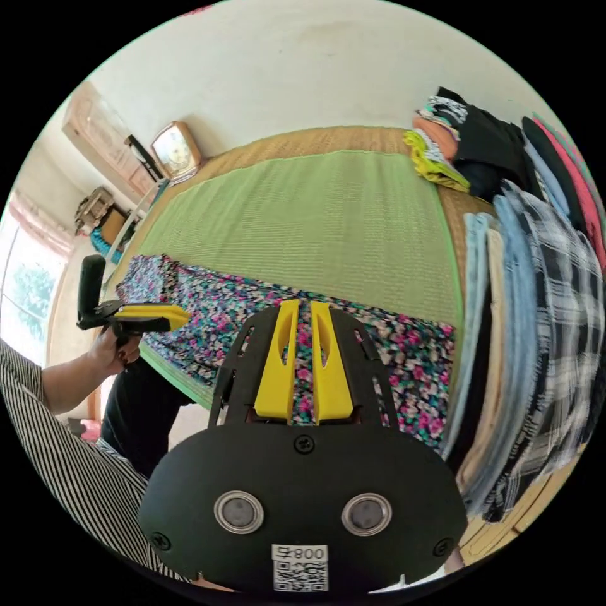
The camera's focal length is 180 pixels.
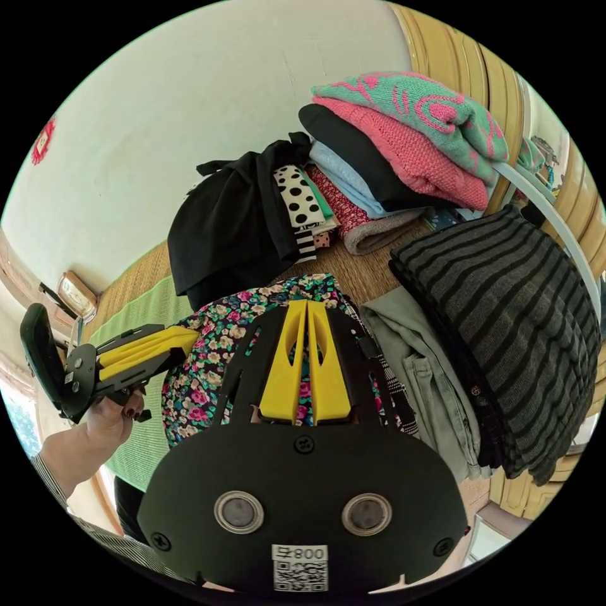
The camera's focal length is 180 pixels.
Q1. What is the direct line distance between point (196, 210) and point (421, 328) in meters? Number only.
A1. 0.350

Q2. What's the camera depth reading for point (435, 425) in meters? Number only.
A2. 0.135

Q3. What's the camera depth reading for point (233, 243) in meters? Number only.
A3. 0.215

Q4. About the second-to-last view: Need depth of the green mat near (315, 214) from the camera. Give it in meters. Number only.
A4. 0.358

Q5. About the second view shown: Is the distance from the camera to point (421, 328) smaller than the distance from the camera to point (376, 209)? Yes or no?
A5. yes

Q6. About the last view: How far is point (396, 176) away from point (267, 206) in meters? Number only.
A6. 0.190

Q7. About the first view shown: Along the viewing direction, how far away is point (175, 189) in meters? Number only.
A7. 0.759

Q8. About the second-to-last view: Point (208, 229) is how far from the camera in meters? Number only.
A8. 0.458

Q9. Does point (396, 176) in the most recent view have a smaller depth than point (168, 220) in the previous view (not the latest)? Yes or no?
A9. yes

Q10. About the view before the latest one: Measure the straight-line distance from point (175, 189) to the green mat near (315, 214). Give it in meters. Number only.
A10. 1.053

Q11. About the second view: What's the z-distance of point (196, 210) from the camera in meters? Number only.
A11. 0.217

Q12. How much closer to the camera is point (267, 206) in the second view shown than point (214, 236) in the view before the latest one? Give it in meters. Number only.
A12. 0.204

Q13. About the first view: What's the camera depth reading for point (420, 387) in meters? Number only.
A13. 0.198

